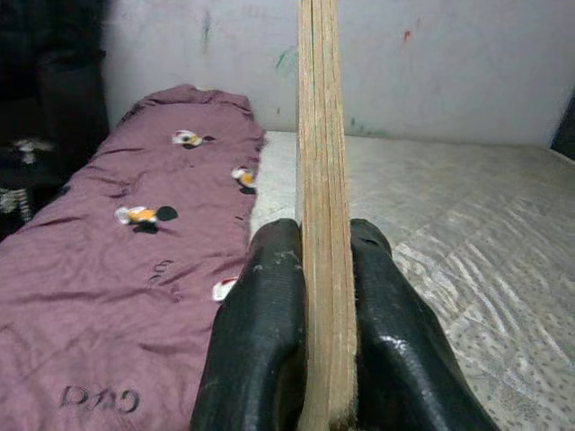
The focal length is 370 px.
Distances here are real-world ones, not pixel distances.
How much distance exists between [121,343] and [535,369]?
2.010ft

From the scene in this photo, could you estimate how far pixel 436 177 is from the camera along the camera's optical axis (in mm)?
1187

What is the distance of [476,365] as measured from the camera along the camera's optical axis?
0.56m

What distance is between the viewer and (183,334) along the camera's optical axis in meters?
0.53

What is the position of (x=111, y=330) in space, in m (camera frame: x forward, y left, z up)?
(0.541, 0.265, -0.172)

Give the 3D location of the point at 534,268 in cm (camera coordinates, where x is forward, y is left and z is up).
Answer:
(78.6, -52.4, -11.4)

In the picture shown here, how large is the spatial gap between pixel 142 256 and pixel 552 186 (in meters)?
1.26

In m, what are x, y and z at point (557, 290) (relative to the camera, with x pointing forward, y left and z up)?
(0.729, -0.532, -0.151)

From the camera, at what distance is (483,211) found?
1.00 metres

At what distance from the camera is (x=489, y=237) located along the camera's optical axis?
2.893ft

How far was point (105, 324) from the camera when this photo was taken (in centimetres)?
55.0

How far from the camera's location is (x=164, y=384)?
43.4 cm

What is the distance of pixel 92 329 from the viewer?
542 millimetres

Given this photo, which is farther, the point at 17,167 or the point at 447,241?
the point at 17,167

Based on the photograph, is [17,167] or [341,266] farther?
[17,167]

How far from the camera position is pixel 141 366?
1.470ft

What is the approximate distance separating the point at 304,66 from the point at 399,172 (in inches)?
45.58

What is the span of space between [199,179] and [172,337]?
52.5cm

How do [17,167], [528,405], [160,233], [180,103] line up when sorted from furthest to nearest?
[180,103]
[17,167]
[160,233]
[528,405]

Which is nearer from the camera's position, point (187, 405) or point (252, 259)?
point (252, 259)

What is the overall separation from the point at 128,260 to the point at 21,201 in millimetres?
689

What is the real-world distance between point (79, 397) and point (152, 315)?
0.17 m

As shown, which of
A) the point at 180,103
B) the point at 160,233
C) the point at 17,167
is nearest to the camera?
the point at 160,233
